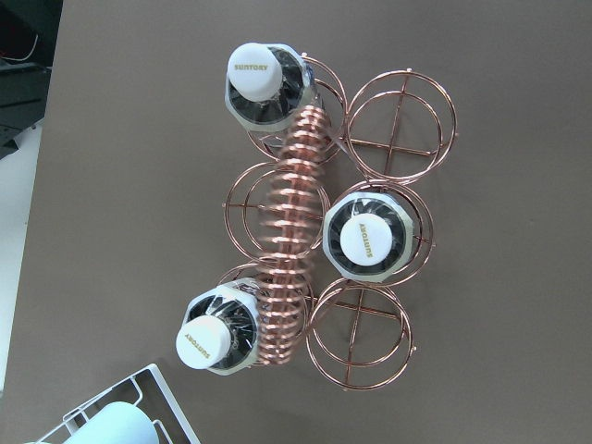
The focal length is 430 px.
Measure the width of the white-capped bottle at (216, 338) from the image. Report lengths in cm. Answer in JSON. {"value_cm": 5}
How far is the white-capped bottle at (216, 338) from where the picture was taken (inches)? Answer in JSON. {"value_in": 12}
